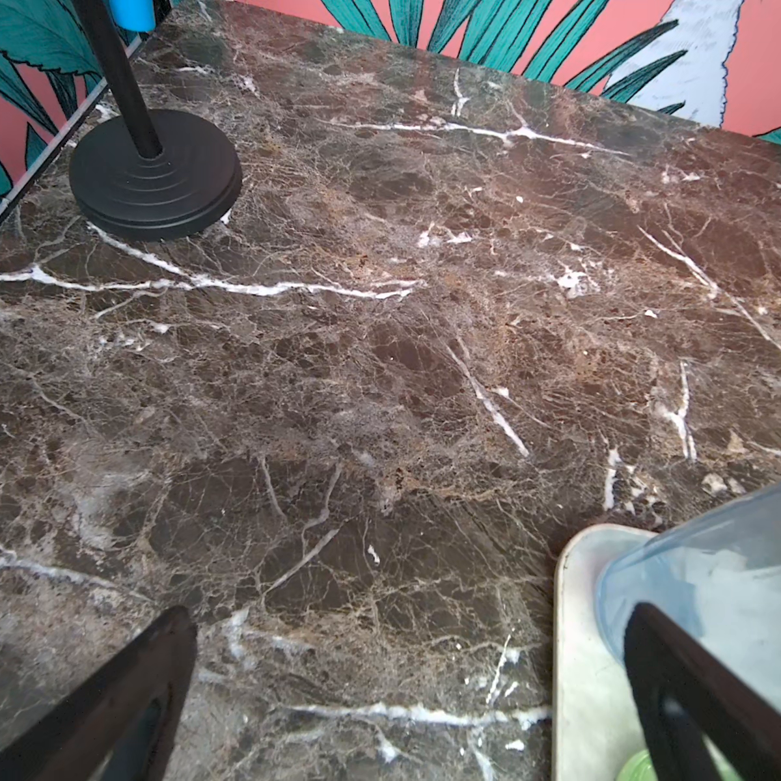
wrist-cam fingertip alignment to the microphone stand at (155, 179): left 17 centimetres, up 6 centimetres
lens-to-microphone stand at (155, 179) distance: 30 centimetres
